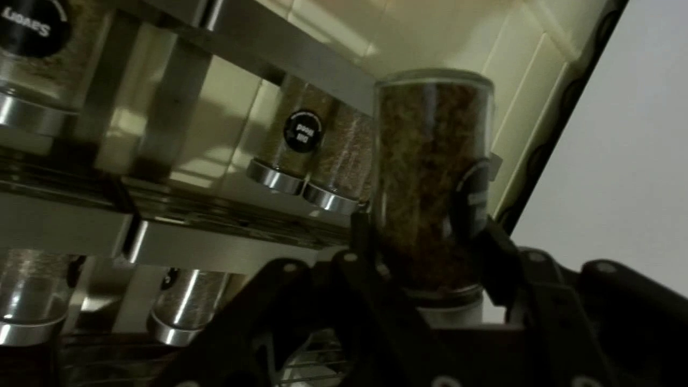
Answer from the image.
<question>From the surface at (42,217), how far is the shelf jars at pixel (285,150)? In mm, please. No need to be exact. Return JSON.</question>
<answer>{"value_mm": 150}</answer>
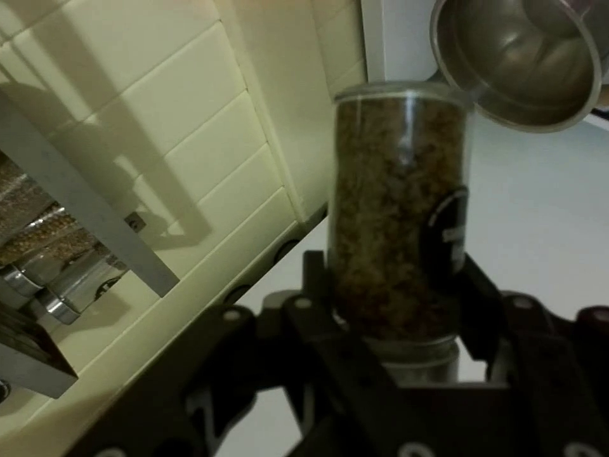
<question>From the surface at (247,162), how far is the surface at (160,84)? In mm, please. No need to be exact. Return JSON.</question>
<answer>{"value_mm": 160}</answer>
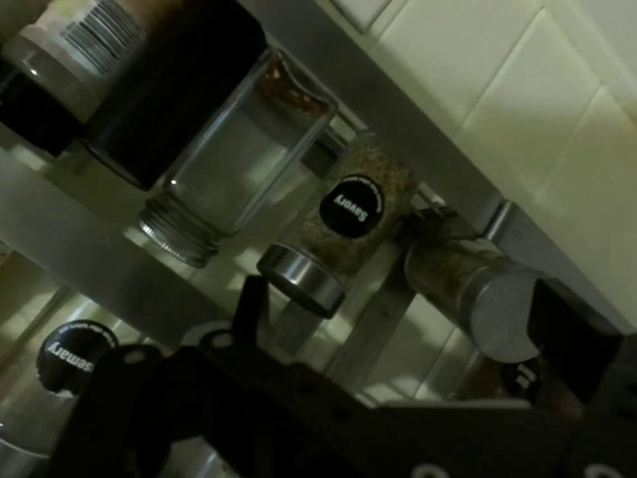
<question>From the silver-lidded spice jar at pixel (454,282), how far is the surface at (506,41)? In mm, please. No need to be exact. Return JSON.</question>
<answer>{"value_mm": 220}</answer>
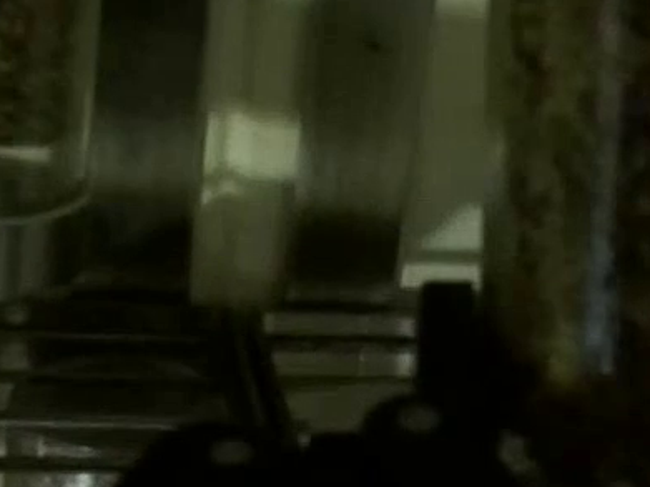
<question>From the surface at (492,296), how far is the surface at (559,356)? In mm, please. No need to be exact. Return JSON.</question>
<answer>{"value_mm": 13}</answer>
